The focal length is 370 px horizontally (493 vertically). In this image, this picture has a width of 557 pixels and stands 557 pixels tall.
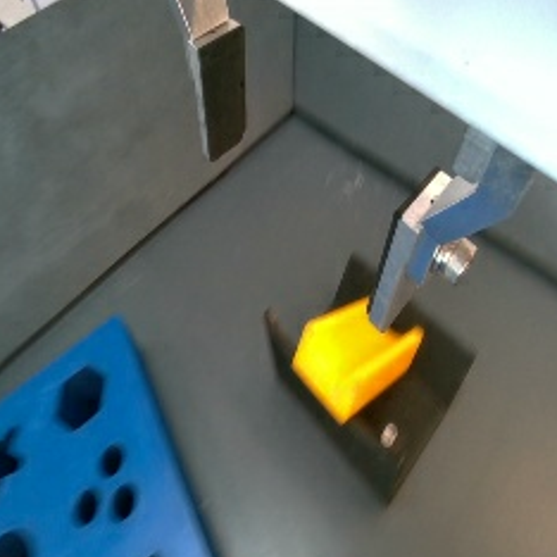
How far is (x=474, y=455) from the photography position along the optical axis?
0.282 metres

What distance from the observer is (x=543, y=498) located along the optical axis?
263mm

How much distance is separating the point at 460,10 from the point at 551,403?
1.015 ft

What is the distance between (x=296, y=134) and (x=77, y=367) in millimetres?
339

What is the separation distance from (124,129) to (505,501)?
17.58 inches

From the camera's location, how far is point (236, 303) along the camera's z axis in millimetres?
379

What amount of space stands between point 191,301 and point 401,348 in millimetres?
215

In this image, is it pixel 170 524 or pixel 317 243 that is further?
pixel 317 243

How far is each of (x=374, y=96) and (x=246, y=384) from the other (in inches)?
11.56

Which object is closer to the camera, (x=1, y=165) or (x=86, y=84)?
(x=1, y=165)

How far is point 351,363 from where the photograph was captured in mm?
254

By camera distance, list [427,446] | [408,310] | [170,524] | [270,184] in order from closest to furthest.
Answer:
[170,524], [427,446], [408,310], [270,184]

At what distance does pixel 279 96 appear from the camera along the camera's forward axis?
0.504 metres

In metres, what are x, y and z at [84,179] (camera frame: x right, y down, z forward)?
(-0.213, -0.081, 0.404)

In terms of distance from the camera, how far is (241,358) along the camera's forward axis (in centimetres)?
34.9

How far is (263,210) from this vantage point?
0.438m

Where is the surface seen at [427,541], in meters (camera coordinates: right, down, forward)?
(0.104, 0.139, 0.259)

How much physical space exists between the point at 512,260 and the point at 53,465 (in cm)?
41.9

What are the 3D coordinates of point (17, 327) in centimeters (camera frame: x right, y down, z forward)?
(-27.1, 3.8, 37.7)

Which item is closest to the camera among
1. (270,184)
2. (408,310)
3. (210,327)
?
(408,310)

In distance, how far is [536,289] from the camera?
13.51 inches

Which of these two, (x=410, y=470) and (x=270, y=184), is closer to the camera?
(x=410, y=470)

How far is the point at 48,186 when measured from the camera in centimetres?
39.0
